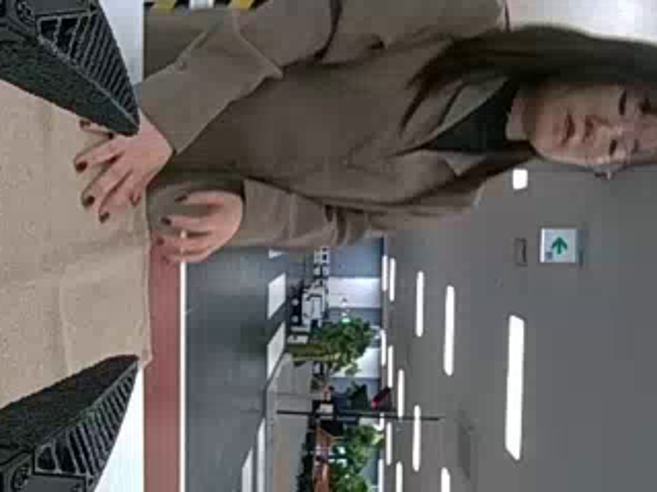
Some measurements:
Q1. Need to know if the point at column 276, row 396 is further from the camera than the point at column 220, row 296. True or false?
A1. true

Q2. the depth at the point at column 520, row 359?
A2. 13.0 feet

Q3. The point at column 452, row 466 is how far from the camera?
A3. 19.5 feet

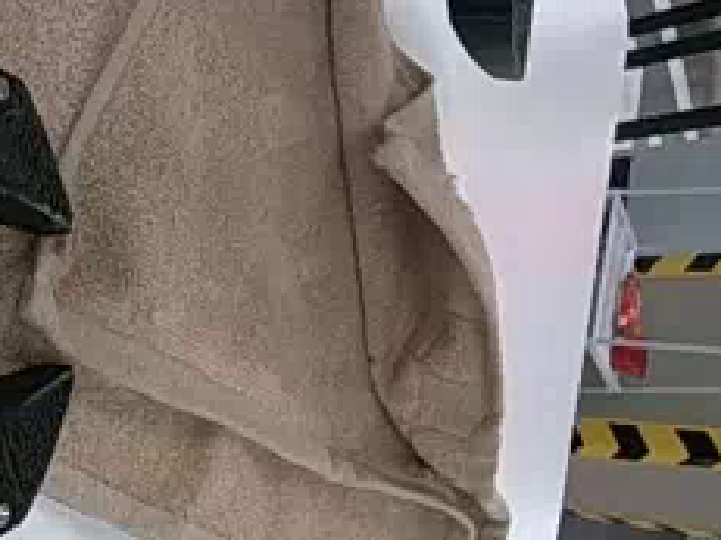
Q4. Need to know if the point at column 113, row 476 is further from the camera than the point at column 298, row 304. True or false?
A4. false

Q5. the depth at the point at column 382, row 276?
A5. 1.1 feet

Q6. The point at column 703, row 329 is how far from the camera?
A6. 7.2 feet

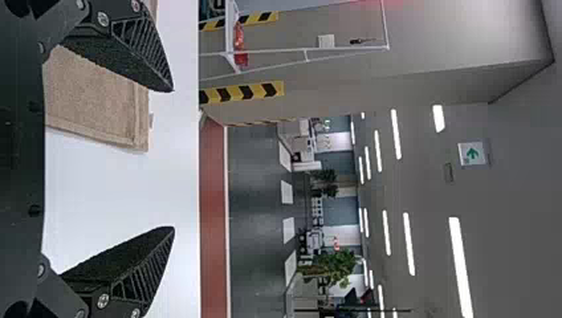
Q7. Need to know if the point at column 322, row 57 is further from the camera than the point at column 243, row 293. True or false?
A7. false

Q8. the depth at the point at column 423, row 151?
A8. 15.9 feet

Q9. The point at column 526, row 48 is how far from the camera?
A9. 6.6 feet

